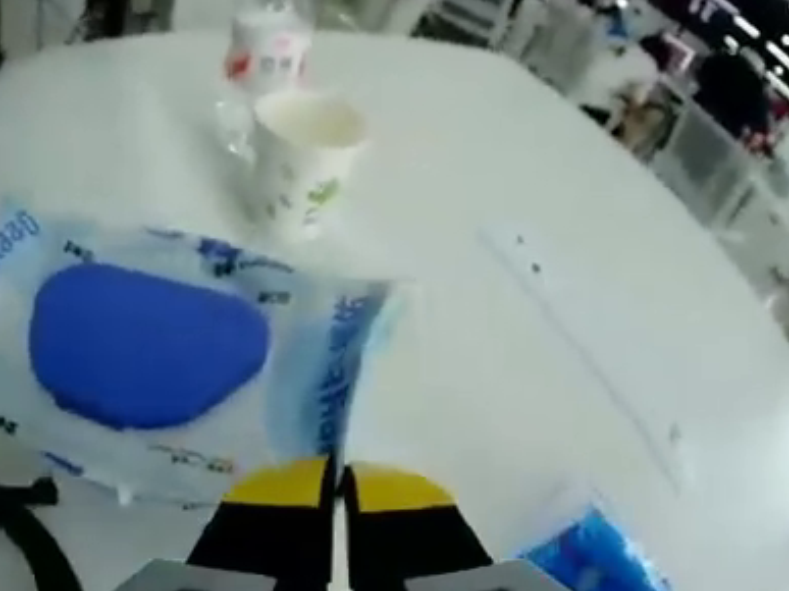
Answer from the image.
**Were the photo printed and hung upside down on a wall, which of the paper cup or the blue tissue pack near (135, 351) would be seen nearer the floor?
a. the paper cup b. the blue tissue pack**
a. the paper cup

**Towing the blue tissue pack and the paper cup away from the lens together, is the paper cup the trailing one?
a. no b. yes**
a. no

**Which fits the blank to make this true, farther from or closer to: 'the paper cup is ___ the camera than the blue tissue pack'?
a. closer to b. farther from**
b. farther from

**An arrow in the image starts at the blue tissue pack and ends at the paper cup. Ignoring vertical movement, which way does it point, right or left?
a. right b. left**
a. right

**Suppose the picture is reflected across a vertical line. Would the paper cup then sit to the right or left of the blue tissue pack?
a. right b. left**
b. left

